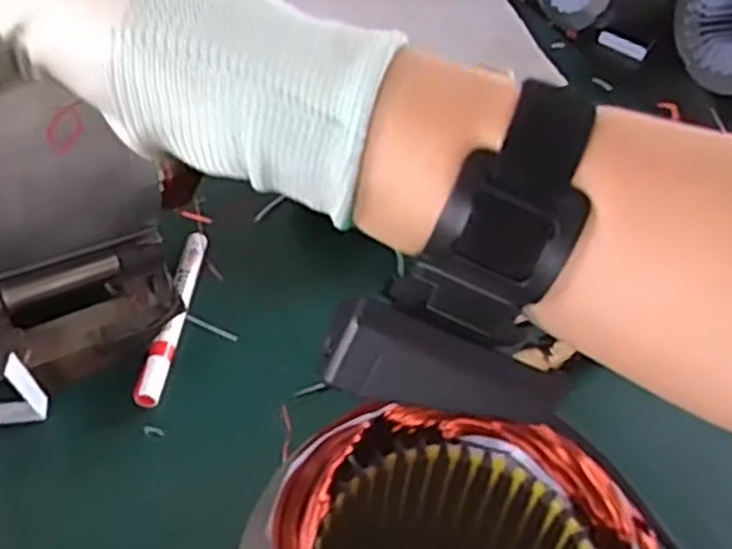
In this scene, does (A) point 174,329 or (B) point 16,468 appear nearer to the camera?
(B) point 16,468

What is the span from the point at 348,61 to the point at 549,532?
21.2 centimetres

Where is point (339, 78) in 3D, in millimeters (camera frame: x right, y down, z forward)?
(-7, -51, 198)

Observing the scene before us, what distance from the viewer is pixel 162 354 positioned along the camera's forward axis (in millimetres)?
499

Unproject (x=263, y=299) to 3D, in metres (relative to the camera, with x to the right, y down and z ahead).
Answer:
(-0.072, 0.017, 0.534)

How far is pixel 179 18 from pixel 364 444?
7.24 inches

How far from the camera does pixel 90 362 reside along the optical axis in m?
0.494

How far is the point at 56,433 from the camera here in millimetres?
476

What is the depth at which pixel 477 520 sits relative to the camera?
1.138 feet

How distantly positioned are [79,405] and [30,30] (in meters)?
0.336

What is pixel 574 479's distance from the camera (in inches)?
11.24

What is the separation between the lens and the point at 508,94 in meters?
0.204

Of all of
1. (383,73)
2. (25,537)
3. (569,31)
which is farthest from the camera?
(569,31)

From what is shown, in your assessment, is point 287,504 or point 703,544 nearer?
point 287,504

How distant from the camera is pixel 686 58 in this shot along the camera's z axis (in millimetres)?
908

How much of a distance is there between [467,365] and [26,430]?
34.8 centimetres

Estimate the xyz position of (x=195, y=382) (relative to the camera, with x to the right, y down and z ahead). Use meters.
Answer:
(-0.112, 0.070, 0.506)

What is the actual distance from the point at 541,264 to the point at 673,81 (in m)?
0.806

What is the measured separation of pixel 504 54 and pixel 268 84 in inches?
29.42

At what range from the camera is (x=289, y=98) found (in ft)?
0.655

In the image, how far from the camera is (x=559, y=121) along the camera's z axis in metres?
0.202

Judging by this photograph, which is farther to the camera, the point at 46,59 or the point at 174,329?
the point at 174,329

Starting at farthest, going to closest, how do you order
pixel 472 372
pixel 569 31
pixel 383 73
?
pixel 569 31 > pixel 472 372 > pixel 383 73
